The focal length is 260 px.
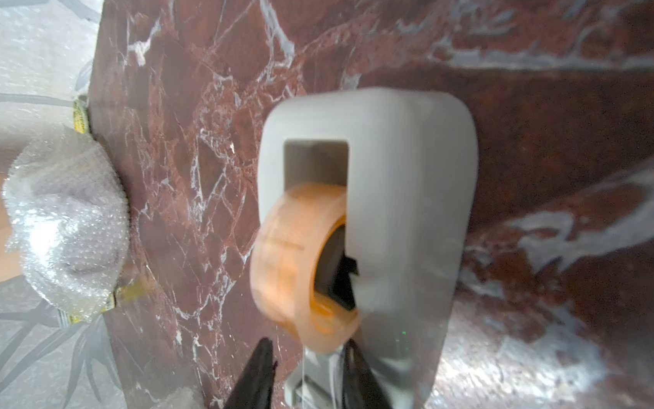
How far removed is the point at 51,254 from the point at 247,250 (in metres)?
0.28

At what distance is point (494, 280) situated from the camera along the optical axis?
0.10 m

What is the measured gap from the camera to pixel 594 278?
0.265 ft

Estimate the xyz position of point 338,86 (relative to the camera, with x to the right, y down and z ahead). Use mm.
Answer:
(5, -49, 117)

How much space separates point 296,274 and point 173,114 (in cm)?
21.6

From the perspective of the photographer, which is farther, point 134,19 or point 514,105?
point 134,19

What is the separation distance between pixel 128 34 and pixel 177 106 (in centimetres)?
11.7

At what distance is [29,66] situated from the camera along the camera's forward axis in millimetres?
341

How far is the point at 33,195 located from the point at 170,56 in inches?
8.88

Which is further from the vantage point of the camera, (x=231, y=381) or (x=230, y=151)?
(x=231, y=381)

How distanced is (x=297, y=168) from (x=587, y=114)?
0.08 meters

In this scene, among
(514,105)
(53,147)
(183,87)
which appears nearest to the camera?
(514,105)

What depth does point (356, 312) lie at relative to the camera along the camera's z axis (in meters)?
0.08

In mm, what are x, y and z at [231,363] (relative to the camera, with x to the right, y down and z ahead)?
(-86, 132, 227)

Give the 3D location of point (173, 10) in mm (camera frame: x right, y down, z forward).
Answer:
(-119, -139, 188)

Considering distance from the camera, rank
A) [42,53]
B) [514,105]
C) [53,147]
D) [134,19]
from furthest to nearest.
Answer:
[42,53] → [53,147] → [134,19] → [514,105]

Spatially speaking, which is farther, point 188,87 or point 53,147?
point 53,147

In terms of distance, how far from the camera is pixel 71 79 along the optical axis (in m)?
0.39

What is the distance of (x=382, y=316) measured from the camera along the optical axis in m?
0.07

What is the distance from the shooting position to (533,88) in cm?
8.0

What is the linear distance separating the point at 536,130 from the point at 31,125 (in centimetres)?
72.9

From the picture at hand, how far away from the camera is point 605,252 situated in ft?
0.26

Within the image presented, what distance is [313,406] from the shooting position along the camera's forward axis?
10.0 cm
